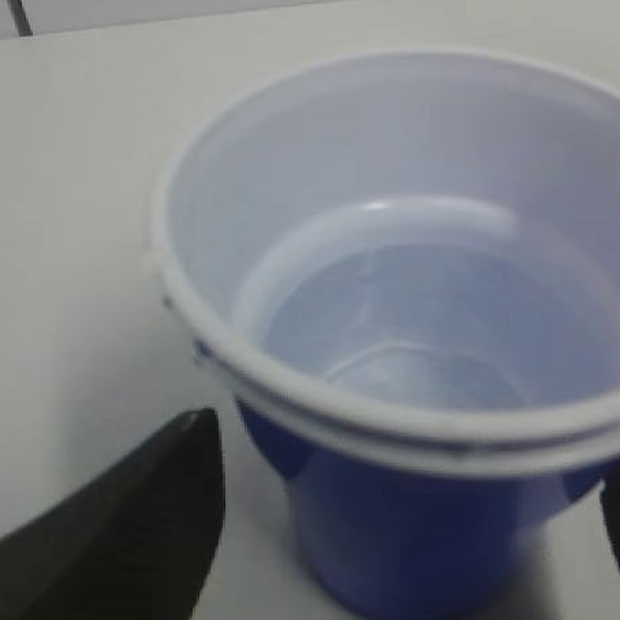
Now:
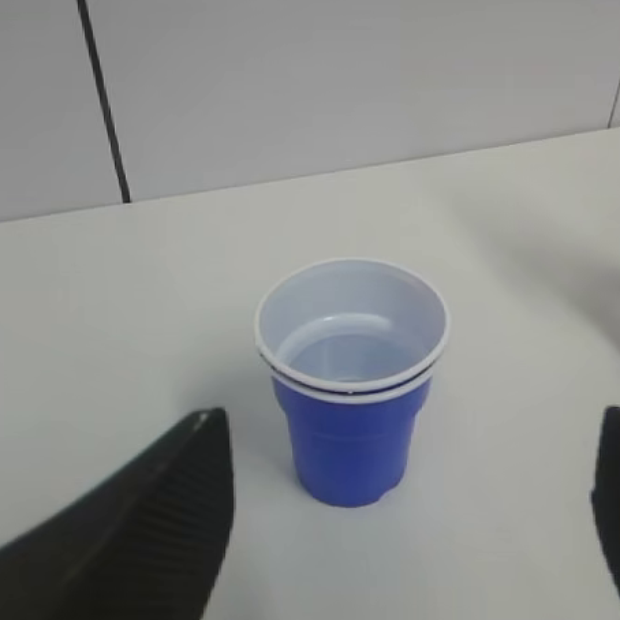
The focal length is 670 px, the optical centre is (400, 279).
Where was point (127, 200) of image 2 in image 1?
[26, 31]
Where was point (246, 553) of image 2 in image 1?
out of view
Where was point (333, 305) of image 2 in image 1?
[384, 169]
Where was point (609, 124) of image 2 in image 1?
out of view
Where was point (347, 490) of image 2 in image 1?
[419, 608]
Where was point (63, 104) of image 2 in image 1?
out of view
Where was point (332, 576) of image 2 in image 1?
out of view
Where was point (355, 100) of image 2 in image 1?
out of view
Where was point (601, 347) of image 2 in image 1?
out of view
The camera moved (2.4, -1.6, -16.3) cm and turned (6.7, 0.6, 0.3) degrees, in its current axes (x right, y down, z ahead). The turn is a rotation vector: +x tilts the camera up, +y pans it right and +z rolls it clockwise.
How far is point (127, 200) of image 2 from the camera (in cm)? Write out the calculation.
In image 1: (26, 31)
Lens distortion: small
Corrected for the turn = (26, 31) rotated by (-6.7, -0.6, -0.3) degrees = (29, 117)
Shift in x = 29 - 127 = -98 px
Pixels from centre = 29 - 400 = -371 px
Depth = (focal length × move right - pixels from centre × move ahead) / shift = (670 × 2.4 - (-371) × (-16.3)) / (-98) = (1608 - 6047.3) / (-98) = -4439.3 / (-98) = 45.3 cm
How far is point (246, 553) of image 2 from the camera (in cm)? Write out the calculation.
In image 1: out of view, so can't triangulate
Depth ≈ 26.3 cm
